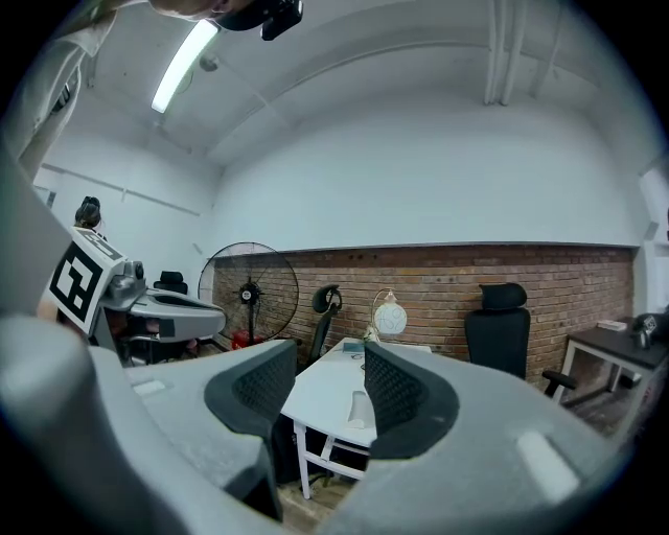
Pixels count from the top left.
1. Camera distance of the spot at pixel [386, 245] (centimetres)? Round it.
101 cm
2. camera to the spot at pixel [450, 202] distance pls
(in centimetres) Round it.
85 cm
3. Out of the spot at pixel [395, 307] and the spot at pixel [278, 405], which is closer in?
the spot at pixel [278, 405]
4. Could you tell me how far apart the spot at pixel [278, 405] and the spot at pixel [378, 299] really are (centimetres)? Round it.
111 cm
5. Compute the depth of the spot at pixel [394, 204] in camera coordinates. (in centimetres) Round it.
101 cm
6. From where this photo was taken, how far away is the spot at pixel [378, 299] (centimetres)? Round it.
111 cm
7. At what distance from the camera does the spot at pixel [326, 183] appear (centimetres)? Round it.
126 cm
